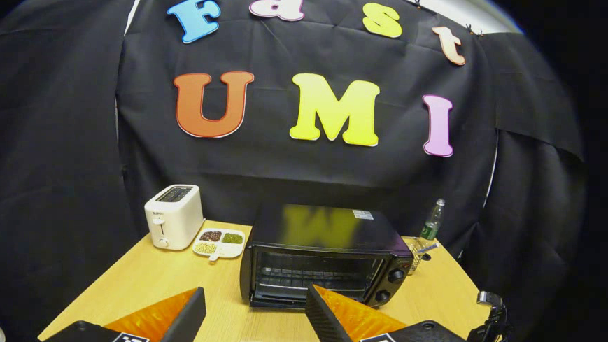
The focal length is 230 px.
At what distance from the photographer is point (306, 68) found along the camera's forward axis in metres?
0.744

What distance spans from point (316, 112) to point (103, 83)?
0.800 m

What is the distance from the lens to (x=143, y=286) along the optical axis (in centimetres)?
34.5

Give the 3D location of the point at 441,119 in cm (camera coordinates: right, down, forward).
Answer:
(59.4, -26.3, 79.7)

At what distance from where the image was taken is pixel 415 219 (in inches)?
34.16

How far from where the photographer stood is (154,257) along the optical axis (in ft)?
1.501

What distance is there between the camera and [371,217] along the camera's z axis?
20.05 inches

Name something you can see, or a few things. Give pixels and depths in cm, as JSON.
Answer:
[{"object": "oven", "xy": [324, 255], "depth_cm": 35.1}, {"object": "white toaster", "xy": [173, 216], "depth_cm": 48.4}, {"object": "small divided dish", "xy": [218, 243], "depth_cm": 58.3}]

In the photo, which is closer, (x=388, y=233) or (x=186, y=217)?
(x=388, y=233)

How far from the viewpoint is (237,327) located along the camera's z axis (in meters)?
0.315

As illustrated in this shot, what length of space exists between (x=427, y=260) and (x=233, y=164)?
30.70 inches

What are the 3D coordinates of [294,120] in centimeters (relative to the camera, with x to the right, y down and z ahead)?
(-3.0, -20.5, 78.2)

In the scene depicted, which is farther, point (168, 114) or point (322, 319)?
point (168, 114)

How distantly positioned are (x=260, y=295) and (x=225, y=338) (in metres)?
0.129

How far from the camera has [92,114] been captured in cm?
48.4

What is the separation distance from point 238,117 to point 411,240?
82.4 centimetres

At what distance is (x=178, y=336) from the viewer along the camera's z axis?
0.066 metres

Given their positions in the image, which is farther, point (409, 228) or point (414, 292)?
point (409, 228)
